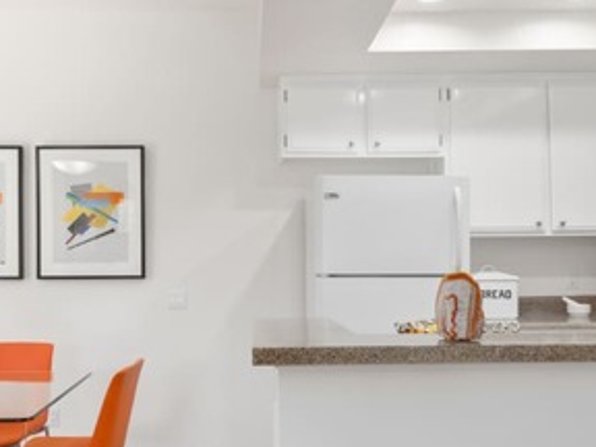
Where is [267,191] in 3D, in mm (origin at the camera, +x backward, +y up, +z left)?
(-4403, 185, 180)

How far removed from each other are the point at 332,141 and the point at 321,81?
329mm

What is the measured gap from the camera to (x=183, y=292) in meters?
4.35

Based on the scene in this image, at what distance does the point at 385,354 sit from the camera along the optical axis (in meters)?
1.67

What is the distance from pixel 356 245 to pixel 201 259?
1.07 meters

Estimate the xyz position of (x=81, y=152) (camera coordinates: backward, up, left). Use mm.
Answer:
(-4297, 409, 1250)

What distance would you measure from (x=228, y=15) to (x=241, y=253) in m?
1.40

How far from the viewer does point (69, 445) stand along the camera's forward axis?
3005 millimetres

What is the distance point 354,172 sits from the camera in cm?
441

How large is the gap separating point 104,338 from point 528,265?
252cm

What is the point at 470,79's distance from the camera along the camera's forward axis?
411 cm

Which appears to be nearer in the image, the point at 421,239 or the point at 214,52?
the point at 421,239

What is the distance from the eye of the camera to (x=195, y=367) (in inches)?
171

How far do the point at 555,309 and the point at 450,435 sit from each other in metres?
2.92

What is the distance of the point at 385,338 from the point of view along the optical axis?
1.85 metres

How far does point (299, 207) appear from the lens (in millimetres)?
4411

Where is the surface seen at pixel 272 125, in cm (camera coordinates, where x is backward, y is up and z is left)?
(-443, 58, 16)

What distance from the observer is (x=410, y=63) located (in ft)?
12.9

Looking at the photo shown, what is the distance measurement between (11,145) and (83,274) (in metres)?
0.85
